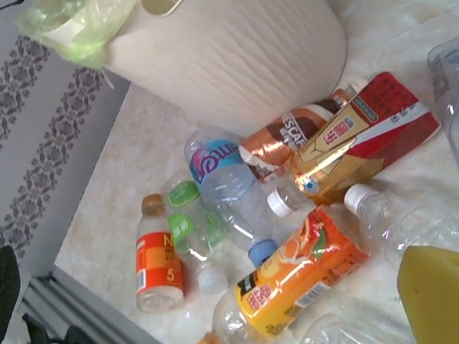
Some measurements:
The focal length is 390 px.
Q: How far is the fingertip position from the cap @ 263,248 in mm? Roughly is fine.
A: approx. 331mm
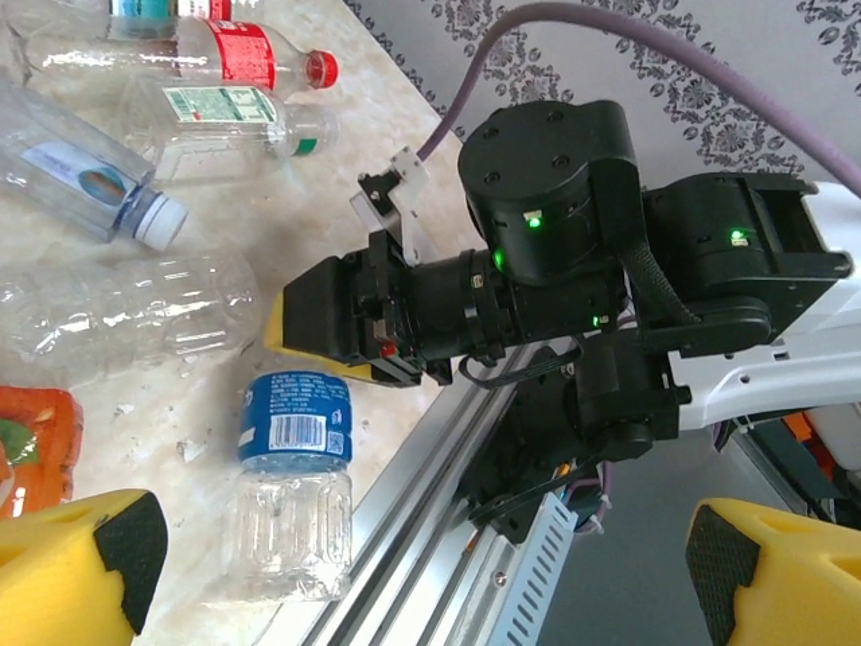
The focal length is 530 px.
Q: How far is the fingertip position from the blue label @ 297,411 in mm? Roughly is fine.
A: approx. 206mm
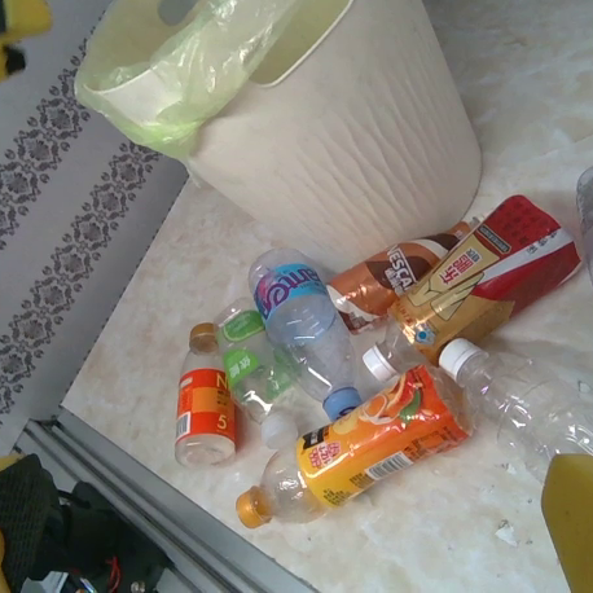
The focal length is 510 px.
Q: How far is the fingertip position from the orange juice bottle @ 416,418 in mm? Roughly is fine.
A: approx. 285mm
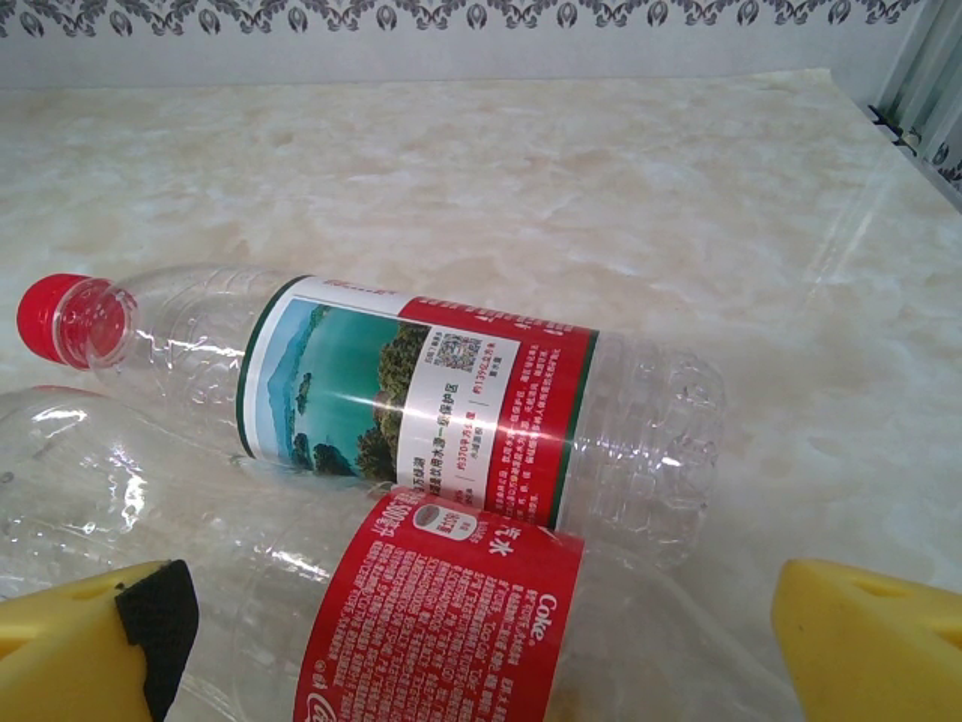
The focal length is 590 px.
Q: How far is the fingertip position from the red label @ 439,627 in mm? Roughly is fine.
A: approx. 21mm
